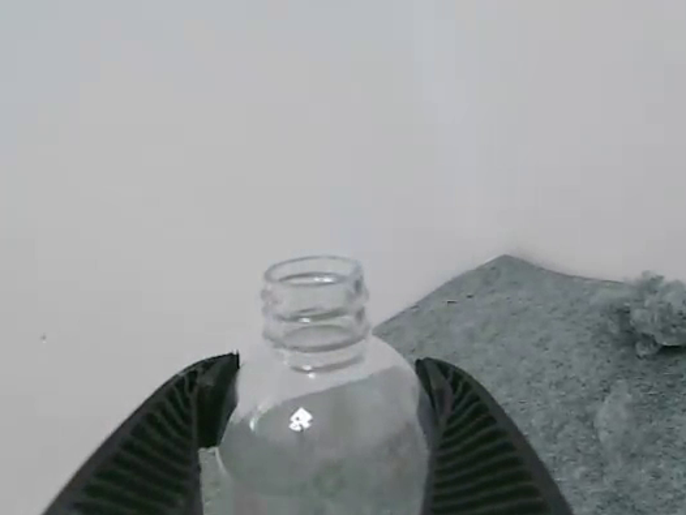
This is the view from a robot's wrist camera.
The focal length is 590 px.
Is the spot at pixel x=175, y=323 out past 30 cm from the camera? yep
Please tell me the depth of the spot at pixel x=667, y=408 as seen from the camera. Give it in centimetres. The camera is 35.5 cm from the spot at pixel x=667, y=408.
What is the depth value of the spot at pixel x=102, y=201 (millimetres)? The spot at pixel x=102, y=201 sits about 459 mm away.
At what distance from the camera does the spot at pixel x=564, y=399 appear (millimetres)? It's roughly 395 mm from the lens.
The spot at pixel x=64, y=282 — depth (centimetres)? Around 45.0 cm.
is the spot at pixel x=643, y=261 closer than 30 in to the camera yep
